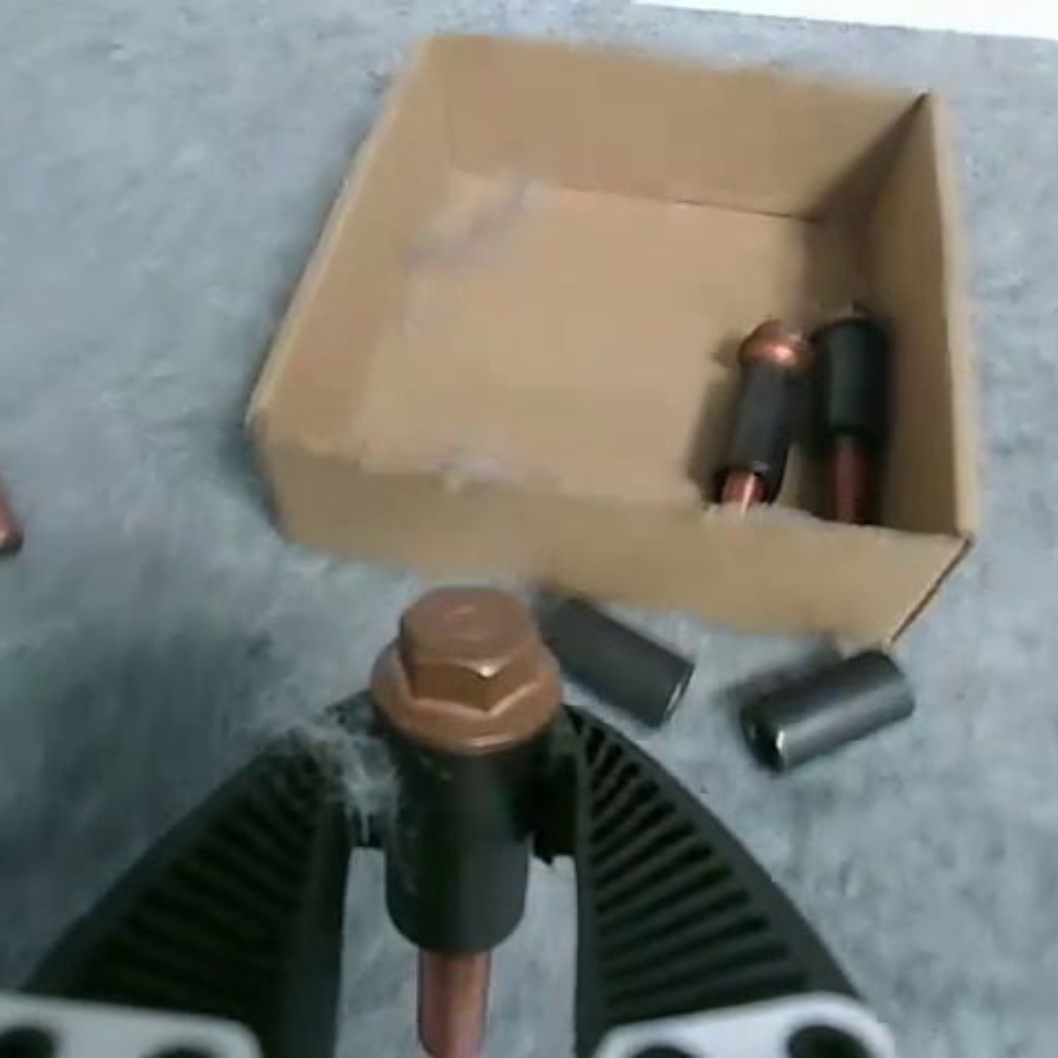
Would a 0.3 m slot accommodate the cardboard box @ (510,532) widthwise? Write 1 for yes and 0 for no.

1

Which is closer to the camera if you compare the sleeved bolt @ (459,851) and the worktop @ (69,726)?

The sleeved bolt.

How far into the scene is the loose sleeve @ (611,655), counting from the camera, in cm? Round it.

About 22 cm.

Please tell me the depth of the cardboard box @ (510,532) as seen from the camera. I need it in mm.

About 226 mm.

